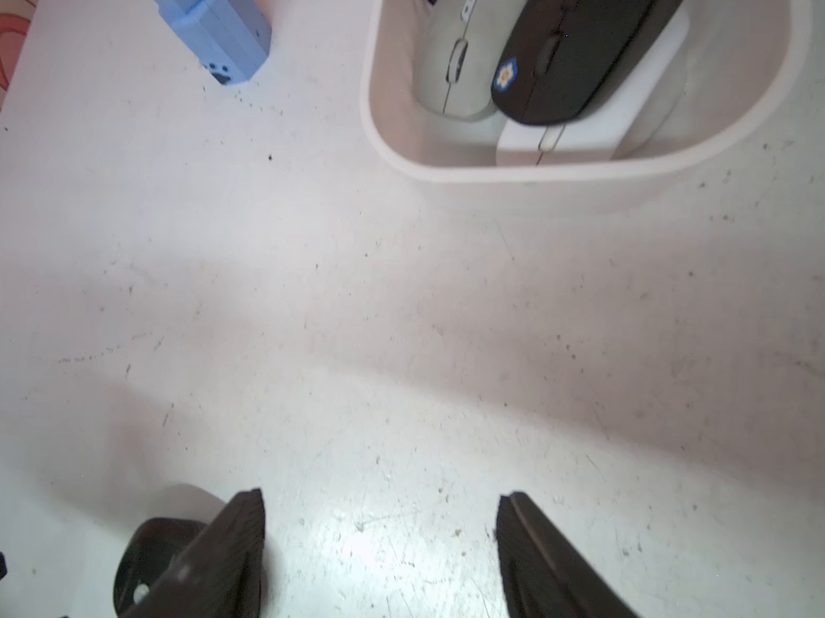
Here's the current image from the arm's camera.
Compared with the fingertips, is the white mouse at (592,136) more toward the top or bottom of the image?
The white mouse at (592,136) is nearer the top of the image than the fingertips.
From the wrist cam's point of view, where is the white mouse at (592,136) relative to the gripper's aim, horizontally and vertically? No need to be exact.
Right: 4 inches; up: 3 inches.
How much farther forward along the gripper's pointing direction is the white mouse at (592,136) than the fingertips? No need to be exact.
5 inches.
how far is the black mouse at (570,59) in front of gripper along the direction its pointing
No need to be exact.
5 inches.
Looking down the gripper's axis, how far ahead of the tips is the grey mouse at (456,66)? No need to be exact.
7 inches.
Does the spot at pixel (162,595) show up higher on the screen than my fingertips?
No.
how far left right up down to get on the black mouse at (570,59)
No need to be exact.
Right: 3 inches; up: 4 inches.
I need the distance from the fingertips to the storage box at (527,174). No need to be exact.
5 inches.
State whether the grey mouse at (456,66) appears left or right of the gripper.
Right.
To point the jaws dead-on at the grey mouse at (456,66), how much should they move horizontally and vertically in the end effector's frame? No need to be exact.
Right: 1 inch; up: 5 inches.
